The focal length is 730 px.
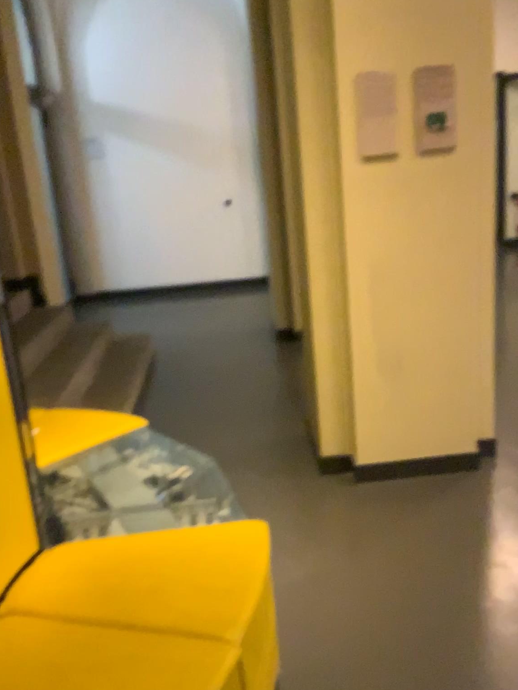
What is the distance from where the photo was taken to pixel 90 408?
13.1 feet

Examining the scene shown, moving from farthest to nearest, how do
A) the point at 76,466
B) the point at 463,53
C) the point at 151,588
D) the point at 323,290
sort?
the point at 323,290
the point at 463,53
the point at 76,466
the point at 151,588

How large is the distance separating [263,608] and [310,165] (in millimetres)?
2083

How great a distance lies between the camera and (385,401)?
3.19 meters

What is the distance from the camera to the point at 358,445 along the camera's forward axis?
329 cm

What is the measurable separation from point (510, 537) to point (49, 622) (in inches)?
69.4

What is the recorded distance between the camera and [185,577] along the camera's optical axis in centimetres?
167

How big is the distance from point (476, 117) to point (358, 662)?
2.06m

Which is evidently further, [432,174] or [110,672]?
[432,174]

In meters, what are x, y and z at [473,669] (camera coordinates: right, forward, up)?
(0.59, 1.99, -0.90)

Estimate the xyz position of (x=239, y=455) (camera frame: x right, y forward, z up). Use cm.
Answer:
(-10, 362, -55)

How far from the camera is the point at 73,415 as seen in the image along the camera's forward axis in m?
2.85

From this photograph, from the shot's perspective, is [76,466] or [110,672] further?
[76,466]

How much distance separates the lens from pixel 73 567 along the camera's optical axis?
1.75 m

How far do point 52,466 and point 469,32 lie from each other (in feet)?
7.20

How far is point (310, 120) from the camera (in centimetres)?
308

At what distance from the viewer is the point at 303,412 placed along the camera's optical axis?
13.6ft

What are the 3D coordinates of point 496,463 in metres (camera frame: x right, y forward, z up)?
(1.08, 3.28, -0.53)

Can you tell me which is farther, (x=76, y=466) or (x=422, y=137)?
(x=422, y=137)

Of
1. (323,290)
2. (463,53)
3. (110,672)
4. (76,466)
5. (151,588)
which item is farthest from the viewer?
(323,290)

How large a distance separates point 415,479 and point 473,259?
38.6 inches

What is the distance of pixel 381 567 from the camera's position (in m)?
2.53

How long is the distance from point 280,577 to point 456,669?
72cm
